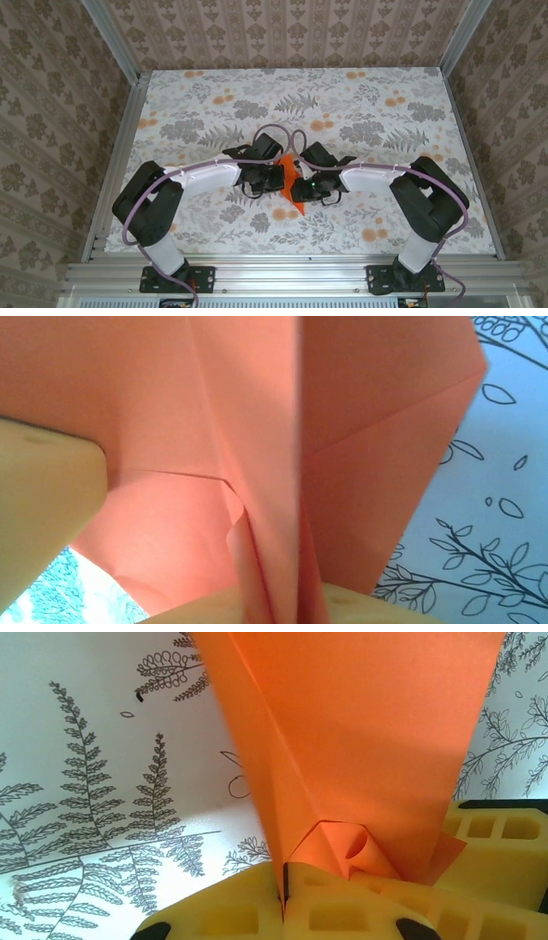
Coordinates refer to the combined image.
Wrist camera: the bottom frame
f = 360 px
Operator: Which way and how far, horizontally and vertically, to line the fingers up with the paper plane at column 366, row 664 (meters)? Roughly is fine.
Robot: 0.02 m right, then 0.05 m up
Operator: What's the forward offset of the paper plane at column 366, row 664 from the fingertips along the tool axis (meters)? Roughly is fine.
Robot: 0.03 m
